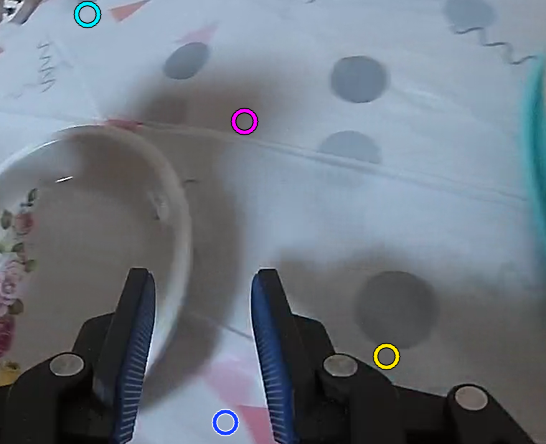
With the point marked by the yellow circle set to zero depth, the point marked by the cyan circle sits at 15.0 cm.
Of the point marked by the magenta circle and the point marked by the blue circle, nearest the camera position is the point marked by the blue circle.
